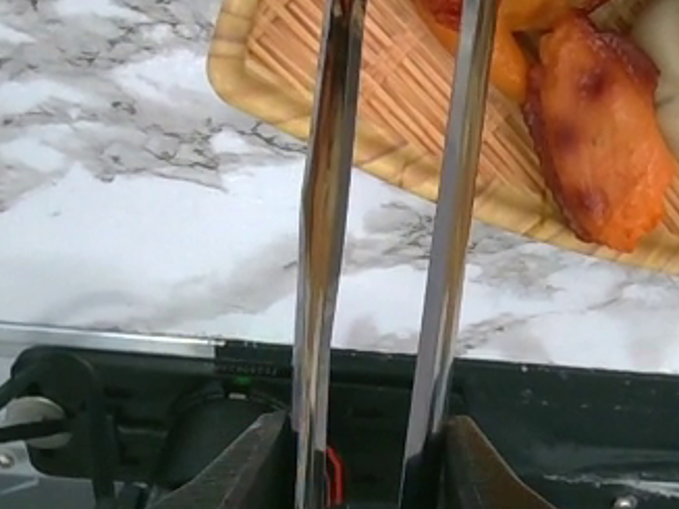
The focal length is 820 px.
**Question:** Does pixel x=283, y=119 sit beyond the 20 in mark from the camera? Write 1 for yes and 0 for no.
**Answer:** 0

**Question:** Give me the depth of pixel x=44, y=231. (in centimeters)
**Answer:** It's roughly 33.5 cm from the lens.

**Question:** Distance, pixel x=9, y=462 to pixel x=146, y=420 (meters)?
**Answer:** I'd say 0.082 m.

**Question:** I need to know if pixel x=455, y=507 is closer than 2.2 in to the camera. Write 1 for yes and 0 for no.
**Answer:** 0

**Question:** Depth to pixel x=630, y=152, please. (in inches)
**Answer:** Its depth is about 9.7 in.

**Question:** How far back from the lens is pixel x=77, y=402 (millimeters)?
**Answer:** Around 368 mm.

